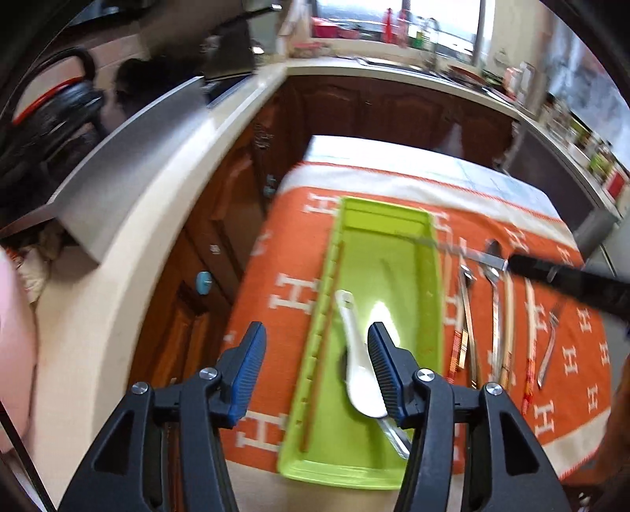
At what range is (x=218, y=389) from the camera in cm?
7.2

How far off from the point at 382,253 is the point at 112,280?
0.962 ft

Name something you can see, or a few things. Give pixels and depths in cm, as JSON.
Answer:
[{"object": "lime green tray", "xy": [388, 215], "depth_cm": 28.3}, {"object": "pale L-shaped counter", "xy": [165, 205], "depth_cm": 21.4}, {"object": "twisted steel chopstick", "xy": [453, 248], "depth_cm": 29.0}, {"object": "white ceramic spoon", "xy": [360, 378], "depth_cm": 19.4}, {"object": "thin brown chopstick", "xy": [328, 315], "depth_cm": 23.9}]

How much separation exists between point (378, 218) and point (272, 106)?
1.926ft

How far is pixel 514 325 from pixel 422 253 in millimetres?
163

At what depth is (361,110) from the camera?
0.82 metres

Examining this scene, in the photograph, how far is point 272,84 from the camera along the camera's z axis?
52.6cm

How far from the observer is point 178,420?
2.41 inches

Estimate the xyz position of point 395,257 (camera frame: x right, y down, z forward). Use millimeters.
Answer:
(99, -10, 281)

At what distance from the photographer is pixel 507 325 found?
0.732 ft

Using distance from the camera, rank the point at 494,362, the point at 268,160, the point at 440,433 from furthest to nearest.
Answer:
the point at 268,160 → the point at 494,362 → the point at 440,433

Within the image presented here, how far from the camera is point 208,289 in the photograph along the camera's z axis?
36.2cm

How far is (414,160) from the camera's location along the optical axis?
1.376 feet

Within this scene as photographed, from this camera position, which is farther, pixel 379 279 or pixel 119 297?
pixel 379 279

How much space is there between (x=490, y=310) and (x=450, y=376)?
10.5 cm

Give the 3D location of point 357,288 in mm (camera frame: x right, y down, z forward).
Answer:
(47, 25, 260)

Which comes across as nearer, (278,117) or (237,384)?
(237,384)

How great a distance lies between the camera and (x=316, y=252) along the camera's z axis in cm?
28.9
